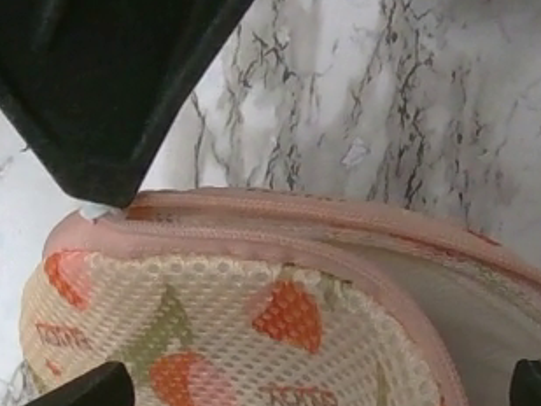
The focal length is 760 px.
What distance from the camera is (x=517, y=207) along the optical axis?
0.241 metres

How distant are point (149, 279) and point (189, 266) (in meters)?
0.011

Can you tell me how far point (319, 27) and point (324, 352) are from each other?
0.170m

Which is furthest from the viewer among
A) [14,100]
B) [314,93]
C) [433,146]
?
[314,93]

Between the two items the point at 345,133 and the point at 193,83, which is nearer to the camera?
the point at 193,83

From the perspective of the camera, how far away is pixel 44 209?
1.167 ft

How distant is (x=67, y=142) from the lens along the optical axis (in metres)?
0.136

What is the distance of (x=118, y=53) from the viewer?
0.412 feet

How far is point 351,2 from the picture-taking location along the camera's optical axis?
28.2 centimetres

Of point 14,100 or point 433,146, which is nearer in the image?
point 14,100

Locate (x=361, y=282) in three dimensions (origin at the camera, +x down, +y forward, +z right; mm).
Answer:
(14, 134, 16)

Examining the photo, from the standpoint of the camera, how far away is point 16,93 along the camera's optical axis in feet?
0.420

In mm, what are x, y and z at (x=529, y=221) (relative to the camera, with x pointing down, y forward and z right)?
(6, 238, 84)

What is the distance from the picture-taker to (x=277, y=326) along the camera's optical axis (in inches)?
5.83

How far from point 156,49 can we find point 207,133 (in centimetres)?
18.6

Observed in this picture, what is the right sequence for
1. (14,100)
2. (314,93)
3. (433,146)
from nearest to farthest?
1. (14,100)
2. (433,146)
3. (314,93)

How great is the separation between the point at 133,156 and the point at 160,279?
2.6 cm

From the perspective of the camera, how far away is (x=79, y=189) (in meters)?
0.144

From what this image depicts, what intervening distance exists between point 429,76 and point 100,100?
15.8 centimetres

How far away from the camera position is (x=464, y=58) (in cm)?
25.6

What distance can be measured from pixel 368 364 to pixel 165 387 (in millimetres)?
57

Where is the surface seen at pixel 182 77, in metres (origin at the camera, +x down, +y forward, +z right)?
(-0.020, 0.127, -0.014)
